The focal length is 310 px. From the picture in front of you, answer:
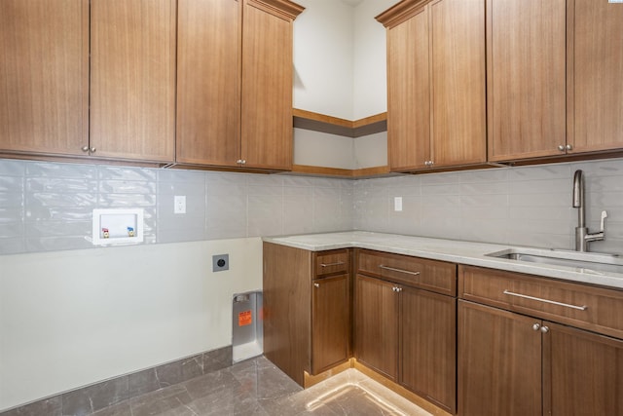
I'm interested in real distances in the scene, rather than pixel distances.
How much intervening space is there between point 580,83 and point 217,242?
7.10 feet

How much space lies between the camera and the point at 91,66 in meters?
1.53

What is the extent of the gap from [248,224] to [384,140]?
130 cm

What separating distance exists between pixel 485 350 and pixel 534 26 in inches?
61.1

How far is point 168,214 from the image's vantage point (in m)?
2.00

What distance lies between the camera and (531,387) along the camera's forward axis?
1275 mm

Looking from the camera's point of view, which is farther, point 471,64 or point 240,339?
point 240,339

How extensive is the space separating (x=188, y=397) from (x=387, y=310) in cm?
131

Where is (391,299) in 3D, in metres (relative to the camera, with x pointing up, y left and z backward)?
(-0.54, -0.47, -1.83)

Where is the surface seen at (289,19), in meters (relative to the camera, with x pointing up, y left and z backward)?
(1.32, 0.15, -2.20)

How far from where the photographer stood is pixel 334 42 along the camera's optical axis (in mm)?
2629

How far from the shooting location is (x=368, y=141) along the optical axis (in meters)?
2.75

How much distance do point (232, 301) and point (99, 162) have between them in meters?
1.21

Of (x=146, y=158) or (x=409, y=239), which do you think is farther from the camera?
(x=409, y=239)

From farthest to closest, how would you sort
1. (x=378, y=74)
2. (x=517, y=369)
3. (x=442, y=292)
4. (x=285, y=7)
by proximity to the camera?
(x=378, y=74), (x=285, y=7), (x=442, y=292), (x=517, y=369)

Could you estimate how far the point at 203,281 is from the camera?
6.98 ft

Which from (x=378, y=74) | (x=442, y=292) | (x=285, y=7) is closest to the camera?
(x=442, y=292)

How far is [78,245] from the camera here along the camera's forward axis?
5.64 ft

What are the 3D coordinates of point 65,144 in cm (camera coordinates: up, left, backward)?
(30, 116, -147)

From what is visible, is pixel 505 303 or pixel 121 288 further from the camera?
pixel 121 288

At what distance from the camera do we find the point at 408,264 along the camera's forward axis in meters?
1.74

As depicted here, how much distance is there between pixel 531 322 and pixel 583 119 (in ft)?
3.02

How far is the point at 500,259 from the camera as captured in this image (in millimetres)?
1394
